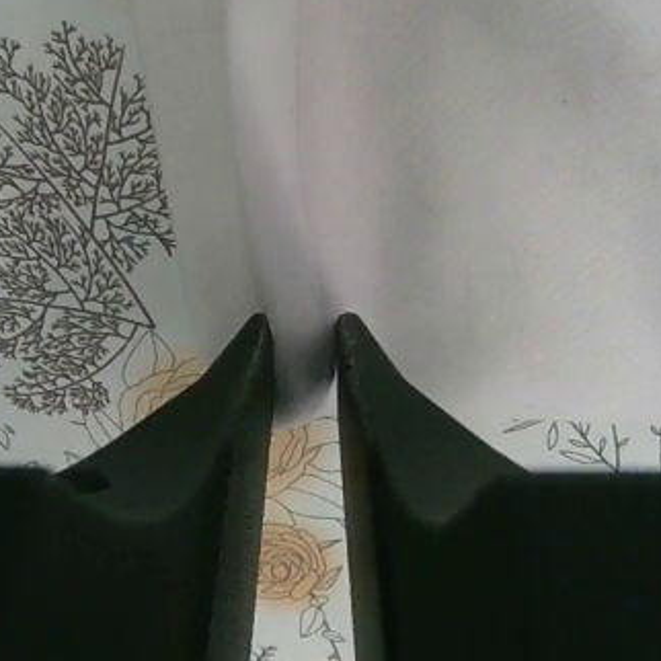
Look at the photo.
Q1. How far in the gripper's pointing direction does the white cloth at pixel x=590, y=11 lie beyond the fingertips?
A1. 2.0 cm

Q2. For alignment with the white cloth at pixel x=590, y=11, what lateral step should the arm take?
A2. 4.3 cm to the right

